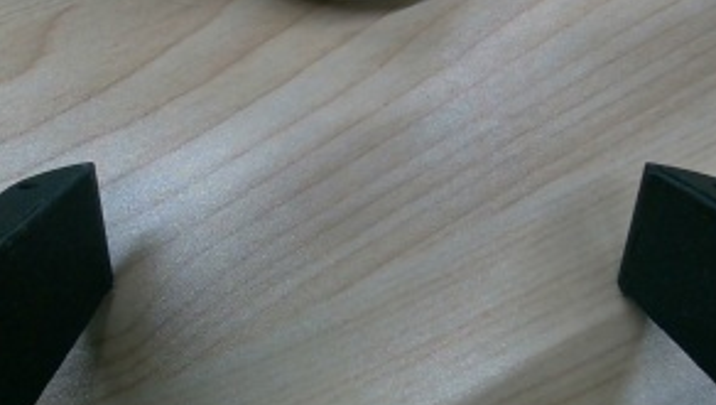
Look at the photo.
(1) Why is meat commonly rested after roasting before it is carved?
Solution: Resting allows the meat to retain more of its juices when it is carved.
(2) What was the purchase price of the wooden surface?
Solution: The photo cannot tell.
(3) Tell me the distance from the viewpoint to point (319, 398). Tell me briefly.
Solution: It's about 103 millimetres away.
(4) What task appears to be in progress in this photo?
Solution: No specific task is evident, as the gripper is open with nothing between its fingers.
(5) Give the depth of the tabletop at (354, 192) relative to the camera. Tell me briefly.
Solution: Roughly 120 millimetres from the viewpoint.
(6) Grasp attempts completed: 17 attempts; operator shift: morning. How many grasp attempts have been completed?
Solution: A total of 17 grasp attempts have been completed.
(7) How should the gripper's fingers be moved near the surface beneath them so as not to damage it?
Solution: They should be lowered slowly and kept from scraping across the wood grain.
